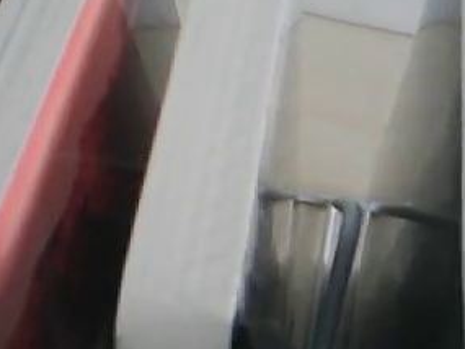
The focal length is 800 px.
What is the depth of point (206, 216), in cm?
11.3
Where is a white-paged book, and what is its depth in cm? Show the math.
Position in the image: (199, 238)
Edge pixels: (132, 238), (250, 252)
Size in pixels = √((250 − 132)² + (252 − 238)²) = 119 px
Real size ≈ 1.7 cm
Depth = focal length × real size ÷ size in pixels = 800 × 1.7 ÷ 119 = 11.4 cm
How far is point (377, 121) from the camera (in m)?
0.376
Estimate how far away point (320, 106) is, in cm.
38.5
